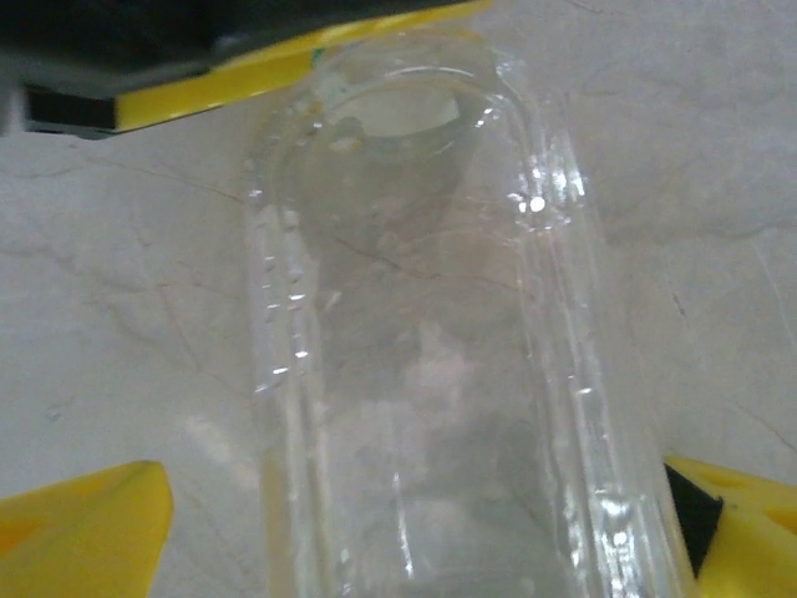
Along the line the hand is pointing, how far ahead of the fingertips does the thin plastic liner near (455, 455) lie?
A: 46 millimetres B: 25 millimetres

B

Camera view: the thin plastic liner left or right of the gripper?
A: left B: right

B

